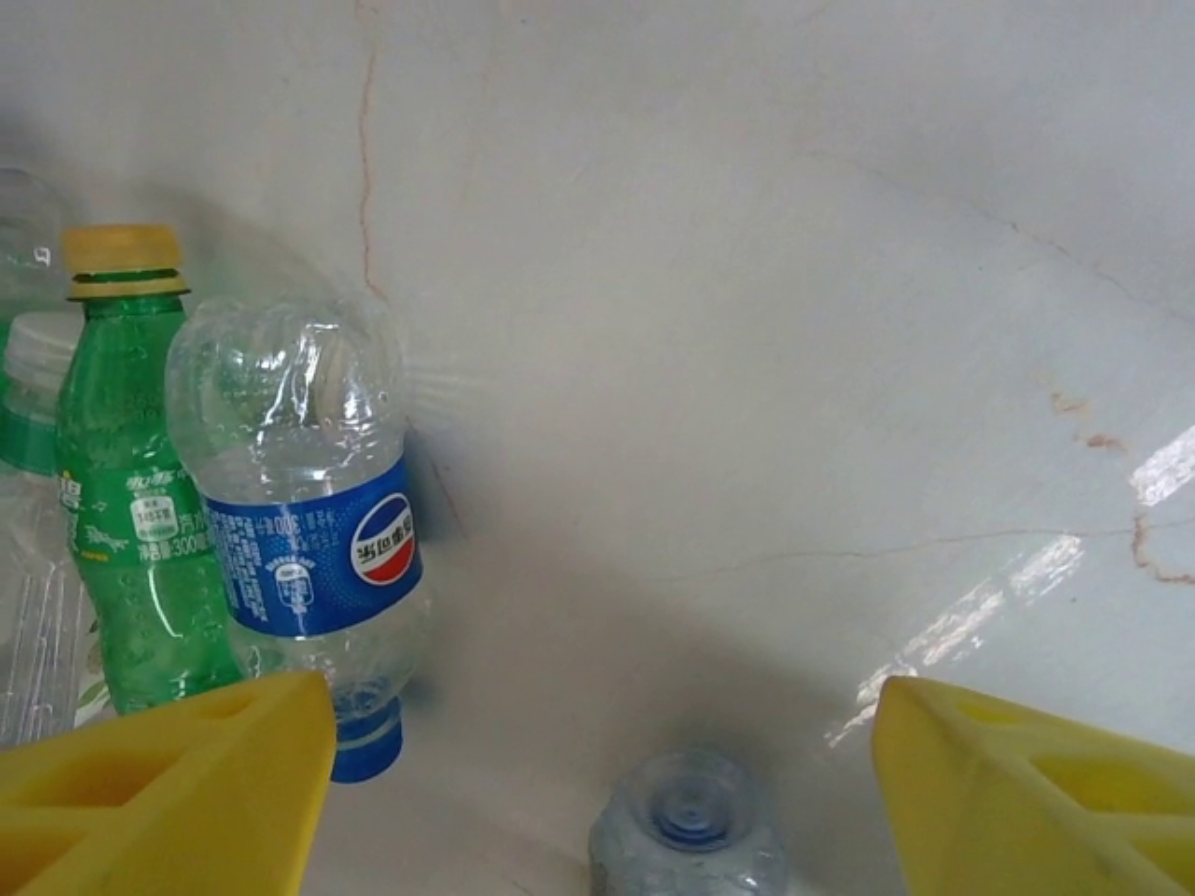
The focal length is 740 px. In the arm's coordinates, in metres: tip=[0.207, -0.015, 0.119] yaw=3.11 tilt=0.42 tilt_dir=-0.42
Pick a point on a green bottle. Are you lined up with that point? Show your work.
Green bottle: at (139, 540)
Spot straight below the gripper: (763, 459)
Offset right in the image ~ -0.167 m
Offset up in the image ~ -0.030 m
Image right, in the arm's axes = (cos(yaw), sin(yaw)) = (cos(3.11), sin(3.11)) = (-1.000, 0.032)
Image up, in the arm's axes = (-sin(yaw), cos(yaw)) = (-0.032, -1.000)
Move = offset right * image right + offset up * image up = -0.167 * (-1.000, 0.032) + (-0.030) * (-0.032, -1.000) = (0.168, 0.025) m
Target = tip + move = (0.207, -0.015) + (0.168, 0.025) = (0.375, 0.010) m
Distance to move = sqrt(0.168**2 + 0.025**2) = 0.170 m
Lined up (within 0.02 m)? 0.170 >= 0.02, so no
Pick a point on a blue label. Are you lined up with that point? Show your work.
Blue label: at (312, 568)
Spot straight below the gripper: (763, 459)
Offset right in the image ~ -0.107 m
Offset up in the image ~ -0.029 m
Image right, in the arm's axes = (cos(yaw), sin(yaw)) = (cos(3.11), sin(3.11)) = (-1.000, 0.032)
Image up, in the arm's axes = (-sin(yaw), cos(yaw)) = (-0.032, -1.000)
Move = offset right * image right + offset up * image up = -0.107 * (-1.000, 0.032) + (-0.029) * (-0.032, -1.000) = (0.108, 0.026) m
Target = tip + move = (0.207, -0.015) + (0.108, 0.026) = (0.315, 0.011) m
Distance to move = sqrt(0.108**2 + 0.026**2) = 0.111 m
Lined up (within 0.02 m)? 0.111 >= 0.02, so no
